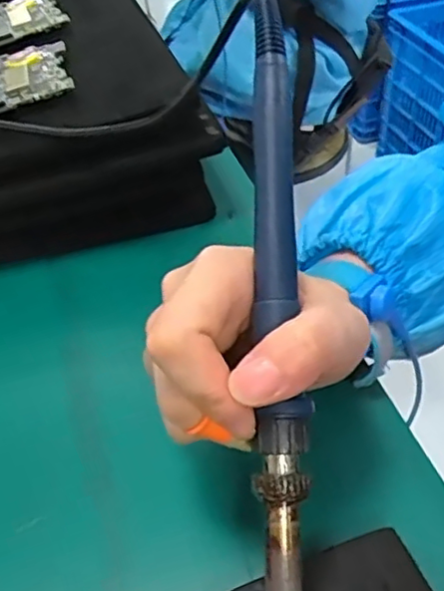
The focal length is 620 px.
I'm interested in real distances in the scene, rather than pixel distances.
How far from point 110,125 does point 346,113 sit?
26.58 inches

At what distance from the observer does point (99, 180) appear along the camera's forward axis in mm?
364

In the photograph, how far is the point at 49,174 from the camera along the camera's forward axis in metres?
0.35

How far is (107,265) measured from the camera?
0.40 m

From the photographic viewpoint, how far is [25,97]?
14.25 inches

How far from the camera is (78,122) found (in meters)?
0.34

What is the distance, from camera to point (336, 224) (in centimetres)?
30.4

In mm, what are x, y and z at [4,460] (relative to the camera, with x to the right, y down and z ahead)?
(-149, 114, 422)

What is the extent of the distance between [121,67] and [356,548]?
301 millimetres

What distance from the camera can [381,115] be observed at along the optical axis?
1.70m

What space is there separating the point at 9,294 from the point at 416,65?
1338mm

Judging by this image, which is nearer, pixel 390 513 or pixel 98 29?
pixel 390 513

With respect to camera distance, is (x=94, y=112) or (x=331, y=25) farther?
(x=331, y=25)

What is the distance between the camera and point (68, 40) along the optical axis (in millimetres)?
419

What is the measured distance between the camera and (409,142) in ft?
4.95

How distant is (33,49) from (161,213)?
133 millimetres

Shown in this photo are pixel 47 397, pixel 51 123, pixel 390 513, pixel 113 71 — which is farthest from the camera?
pixel 47 397

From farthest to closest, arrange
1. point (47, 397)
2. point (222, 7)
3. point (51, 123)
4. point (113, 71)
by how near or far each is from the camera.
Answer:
point (222, 7)
point (47, 397)
point (113, 71)
point (51, 123)

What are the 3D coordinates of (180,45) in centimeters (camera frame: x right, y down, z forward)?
(-6.0, -35.7, 90.6)

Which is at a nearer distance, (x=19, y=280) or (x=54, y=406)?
(x=19, y=280)

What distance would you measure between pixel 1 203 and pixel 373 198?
0.670ft

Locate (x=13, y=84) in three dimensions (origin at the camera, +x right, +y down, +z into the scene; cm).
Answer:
(-12.2, -12.4, 37.4)

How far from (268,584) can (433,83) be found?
1.45m
